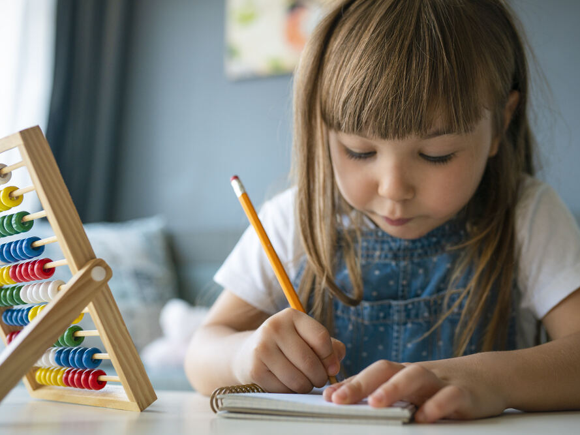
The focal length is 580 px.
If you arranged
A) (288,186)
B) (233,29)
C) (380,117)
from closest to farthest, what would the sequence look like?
1. (380,117)
2. (288,186)
3. (233,29)

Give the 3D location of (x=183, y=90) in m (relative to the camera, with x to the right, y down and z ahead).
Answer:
(-0.51, -0.60, 2.76)

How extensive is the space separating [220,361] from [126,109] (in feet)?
7.72

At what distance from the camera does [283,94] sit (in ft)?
8.11

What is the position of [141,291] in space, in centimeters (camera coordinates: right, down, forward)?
(-54, 27, 211)

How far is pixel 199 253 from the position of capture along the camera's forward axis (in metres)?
2.38

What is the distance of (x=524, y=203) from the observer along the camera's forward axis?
91cm

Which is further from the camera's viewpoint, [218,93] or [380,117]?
[218,93]

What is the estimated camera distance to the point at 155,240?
7.51 ft

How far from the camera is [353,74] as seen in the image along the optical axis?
732 millimetres

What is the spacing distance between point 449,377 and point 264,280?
0.48 meters

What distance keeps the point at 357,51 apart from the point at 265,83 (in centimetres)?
185

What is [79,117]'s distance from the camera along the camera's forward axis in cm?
266

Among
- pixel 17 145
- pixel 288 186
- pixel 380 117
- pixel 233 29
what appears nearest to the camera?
pixel 17 145

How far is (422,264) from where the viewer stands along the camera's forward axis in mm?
951

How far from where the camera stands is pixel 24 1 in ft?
7.56

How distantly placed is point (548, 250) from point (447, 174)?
0.24 meters

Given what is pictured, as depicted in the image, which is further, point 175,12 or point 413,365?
point 175,12

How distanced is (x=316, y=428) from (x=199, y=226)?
2279 mm

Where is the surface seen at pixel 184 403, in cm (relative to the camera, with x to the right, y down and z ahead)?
(-12, 21, 64)

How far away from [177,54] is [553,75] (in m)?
1.66

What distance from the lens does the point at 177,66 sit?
2.77 m

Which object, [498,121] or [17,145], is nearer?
[17,145]
